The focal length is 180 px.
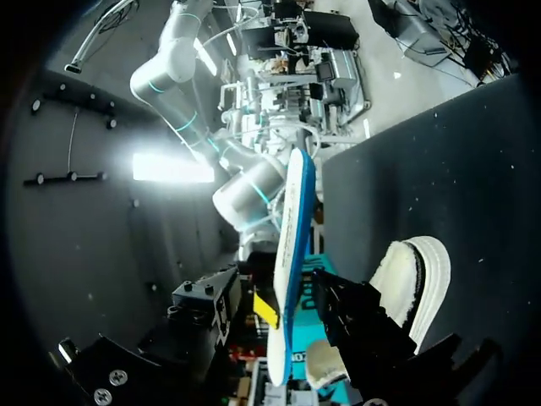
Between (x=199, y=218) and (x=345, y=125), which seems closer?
(x=345, y=125)

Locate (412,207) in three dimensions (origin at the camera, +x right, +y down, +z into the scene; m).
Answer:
(0.168, 0.000, 0.171)

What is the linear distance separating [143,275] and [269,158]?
308.7 centimetres

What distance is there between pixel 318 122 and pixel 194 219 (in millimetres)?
3423

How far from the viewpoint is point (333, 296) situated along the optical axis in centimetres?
7.8

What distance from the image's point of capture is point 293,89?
3.046 meters

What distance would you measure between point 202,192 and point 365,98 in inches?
161.74

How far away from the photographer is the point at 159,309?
237.8cm

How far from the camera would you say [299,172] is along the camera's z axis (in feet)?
0.359

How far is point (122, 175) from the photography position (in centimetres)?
186.8

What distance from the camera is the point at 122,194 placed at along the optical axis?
1.897 metres

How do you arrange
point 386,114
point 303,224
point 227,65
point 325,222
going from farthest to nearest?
point 227,65 > point 386,114 > point 325,222 > point 303,224

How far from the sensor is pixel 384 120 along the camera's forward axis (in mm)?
1166

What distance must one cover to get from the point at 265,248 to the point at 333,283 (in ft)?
0.683

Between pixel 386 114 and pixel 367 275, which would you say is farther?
pixel 386 114

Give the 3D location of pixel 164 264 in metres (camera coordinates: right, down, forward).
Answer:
(-2.092, 1.060, 2.780)

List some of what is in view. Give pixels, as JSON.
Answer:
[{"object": "insole", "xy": [293, 220]}]

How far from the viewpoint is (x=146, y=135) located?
7.302 feet
